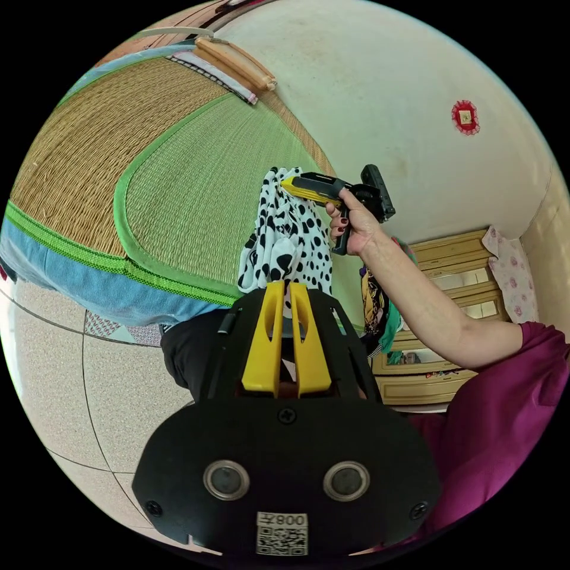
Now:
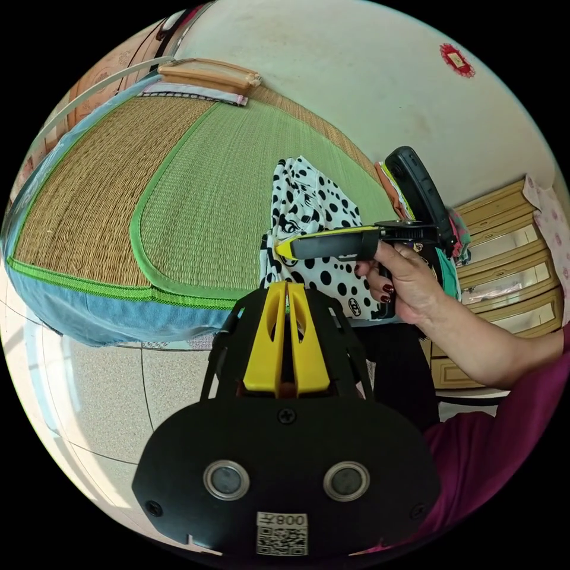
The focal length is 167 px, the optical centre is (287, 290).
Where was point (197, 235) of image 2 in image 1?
[184, 215]
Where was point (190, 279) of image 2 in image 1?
[170, 259]
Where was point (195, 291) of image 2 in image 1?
[173, 273]
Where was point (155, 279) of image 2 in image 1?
[132, 250]
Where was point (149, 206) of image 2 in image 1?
[142, 169]
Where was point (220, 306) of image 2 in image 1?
[196, 295]
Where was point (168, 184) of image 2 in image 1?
[166, 154]
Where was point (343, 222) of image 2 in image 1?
[315, 238]
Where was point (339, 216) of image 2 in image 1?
[314, 232]
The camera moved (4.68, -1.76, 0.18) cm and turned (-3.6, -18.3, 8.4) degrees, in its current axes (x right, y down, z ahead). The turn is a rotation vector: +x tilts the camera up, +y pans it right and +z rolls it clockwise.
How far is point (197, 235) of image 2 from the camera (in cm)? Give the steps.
Match in image 1: (184, 215)
Lens distortion: too large to triangulate
Depth ≈ 23.1 cm
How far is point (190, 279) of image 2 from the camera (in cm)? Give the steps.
Match in image 1: (170, 259)
Lens distortion: too large to triangulate
Depth ≈ 21.3 cm
